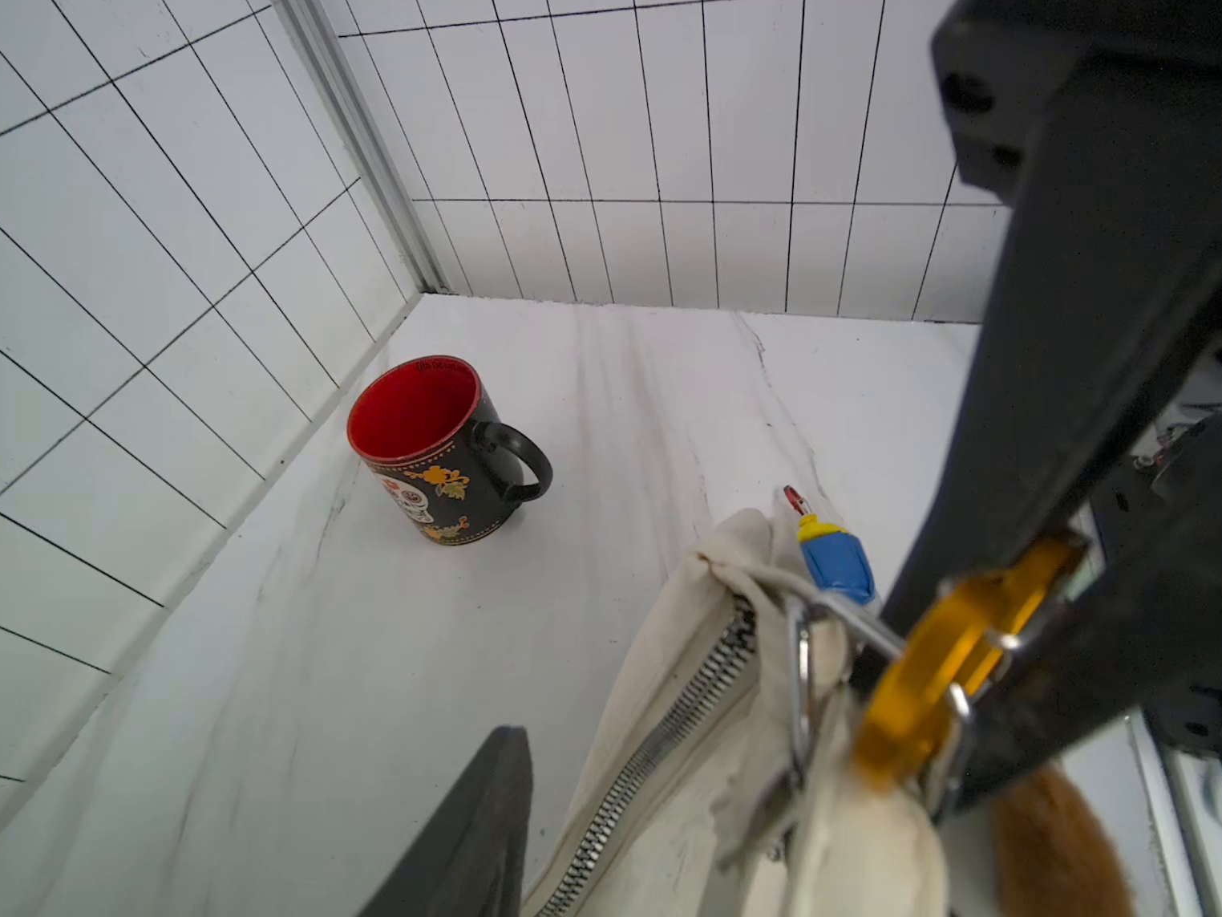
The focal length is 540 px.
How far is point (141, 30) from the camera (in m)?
0.422
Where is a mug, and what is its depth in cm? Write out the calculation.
Position in the image: (474, 453)
Edge pixels: (385, 374), (504, 521)
Size in the image = √((504 - 385)² + (521 - 374)²) = 189 px
Actual size ≈ 14.3 cm
Depth = focal length · actual size / size in the image = 540 · 14.3 / 189 = 40.9 cm
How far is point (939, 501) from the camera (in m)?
0.072
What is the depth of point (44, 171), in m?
0.378
